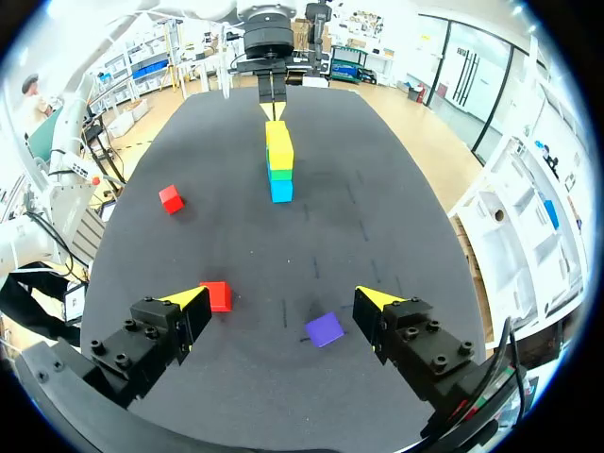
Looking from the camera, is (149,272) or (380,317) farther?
(149,272)

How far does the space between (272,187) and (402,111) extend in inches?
133.93

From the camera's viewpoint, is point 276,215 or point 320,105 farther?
point 320,105

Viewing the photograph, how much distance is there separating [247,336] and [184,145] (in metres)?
0.42

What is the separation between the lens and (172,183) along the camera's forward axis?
33.2 centimetres

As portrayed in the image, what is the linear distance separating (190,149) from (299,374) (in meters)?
0.47

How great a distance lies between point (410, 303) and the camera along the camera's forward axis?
0.218 feet

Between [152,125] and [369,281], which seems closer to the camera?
[369,281]

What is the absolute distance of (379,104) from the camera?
258.1 centimetres

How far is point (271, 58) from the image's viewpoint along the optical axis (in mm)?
233

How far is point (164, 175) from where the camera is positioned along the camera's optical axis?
34.6 centimetres

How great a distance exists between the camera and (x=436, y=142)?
2063 millimetres

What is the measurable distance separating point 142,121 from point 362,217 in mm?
3338

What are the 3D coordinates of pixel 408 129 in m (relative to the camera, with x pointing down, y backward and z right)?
(-1.221, -2.142, 1.594)

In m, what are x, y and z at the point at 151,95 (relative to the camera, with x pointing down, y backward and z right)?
(-2.660, -2.858, -2.947)

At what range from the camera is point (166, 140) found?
42.3 cm

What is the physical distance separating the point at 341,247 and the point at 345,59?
448.8 centimetres

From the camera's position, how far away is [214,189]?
1.065ft

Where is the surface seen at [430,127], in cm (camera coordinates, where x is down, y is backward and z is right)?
(-148.2, -234.9, 225.8)

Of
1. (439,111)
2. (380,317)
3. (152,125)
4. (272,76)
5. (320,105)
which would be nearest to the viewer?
(380,317)

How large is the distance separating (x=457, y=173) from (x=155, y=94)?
5.38m

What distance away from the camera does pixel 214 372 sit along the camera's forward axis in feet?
0.55

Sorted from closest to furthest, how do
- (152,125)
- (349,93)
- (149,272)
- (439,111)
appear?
(149,272)
(349,93)
(152,125)
(439,111)
